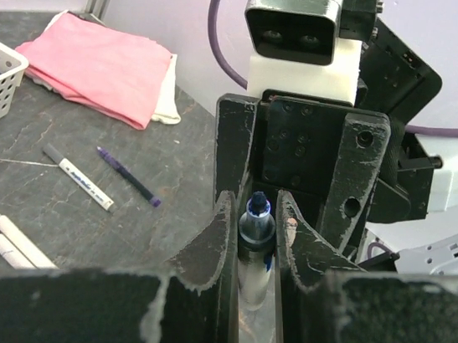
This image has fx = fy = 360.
### After swapping the dark purple pen located at (x=104, y=154) with the slim white pen located at (x=8, y=228), is the dark purple pen located at (x=104, y=154) on the left or right side of the slim white pen located at (x=8, y=228), as seen by the camera?
left

### Would sliding the slim white pen located at (x=8, y=228) a little leftward in the image bring it nearer to the dark purple pen located at (x=104, y=154)?
no

### A horizontal line sweeps up the photo from the bottom edge. Which of the slim white pen located at (x=8, y=228) or the dark purple pen located at (x=104, y=154) does it touch first?
the slim white pen

